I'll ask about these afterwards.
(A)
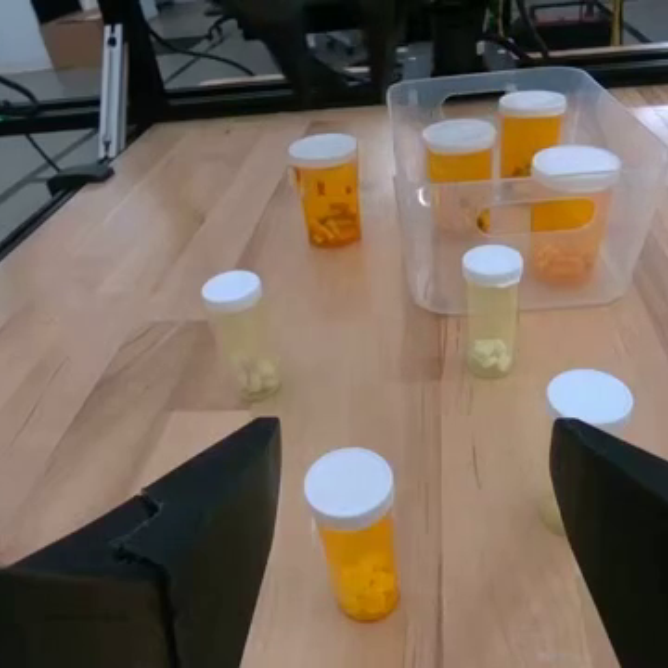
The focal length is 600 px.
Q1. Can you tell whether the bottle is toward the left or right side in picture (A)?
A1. left

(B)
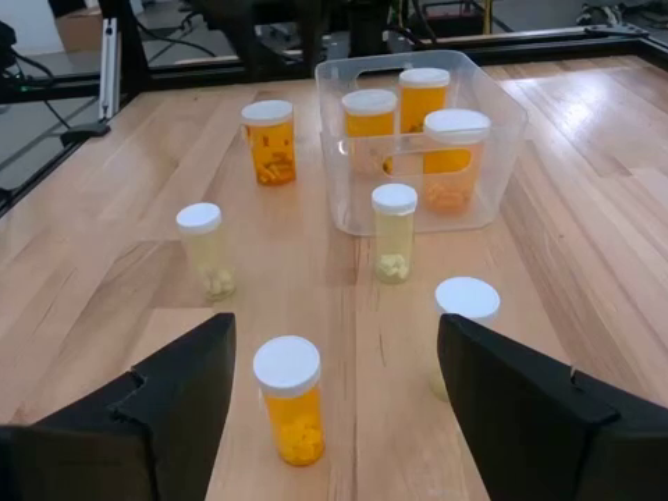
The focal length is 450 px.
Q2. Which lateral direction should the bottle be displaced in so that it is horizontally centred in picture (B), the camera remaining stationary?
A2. right

